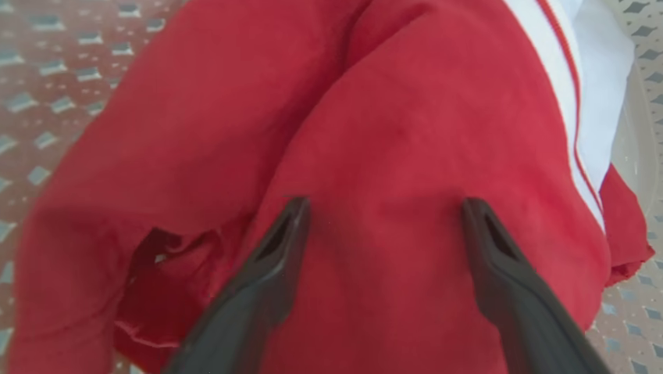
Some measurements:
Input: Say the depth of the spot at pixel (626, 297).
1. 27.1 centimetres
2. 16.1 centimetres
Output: 2. 16.1 centimetres
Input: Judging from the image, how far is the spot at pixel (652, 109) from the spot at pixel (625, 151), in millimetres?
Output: 27 millimetres
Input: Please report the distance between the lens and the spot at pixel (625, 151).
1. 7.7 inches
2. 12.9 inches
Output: 1. 7.7 inches
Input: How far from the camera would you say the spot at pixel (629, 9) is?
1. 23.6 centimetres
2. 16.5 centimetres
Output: 2. 16.5 centimetres
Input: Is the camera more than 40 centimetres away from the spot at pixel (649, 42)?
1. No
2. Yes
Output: 1. No
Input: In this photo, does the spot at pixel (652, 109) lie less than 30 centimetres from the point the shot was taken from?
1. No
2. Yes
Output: 2. Yes
